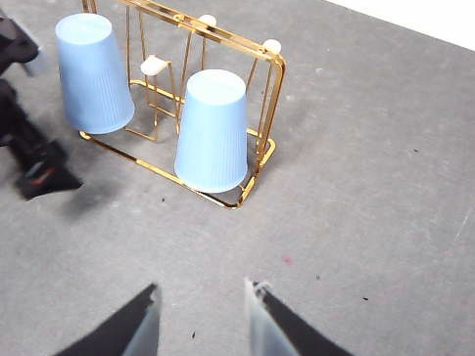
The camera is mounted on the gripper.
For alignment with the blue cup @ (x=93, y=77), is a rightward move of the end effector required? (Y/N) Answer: N.
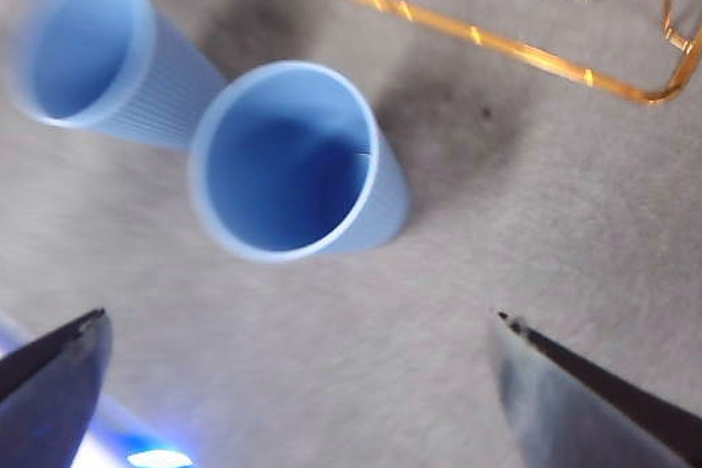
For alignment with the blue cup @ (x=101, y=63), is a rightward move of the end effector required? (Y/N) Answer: N.
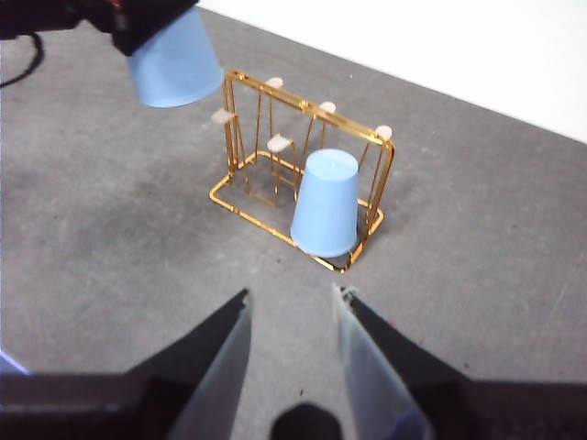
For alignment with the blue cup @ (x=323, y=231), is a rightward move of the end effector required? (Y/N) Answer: Y.
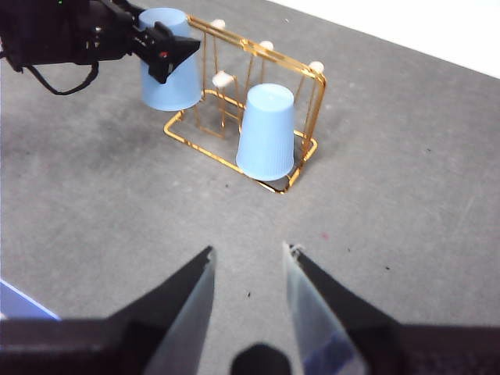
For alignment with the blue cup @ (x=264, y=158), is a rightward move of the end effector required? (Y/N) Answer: Y.
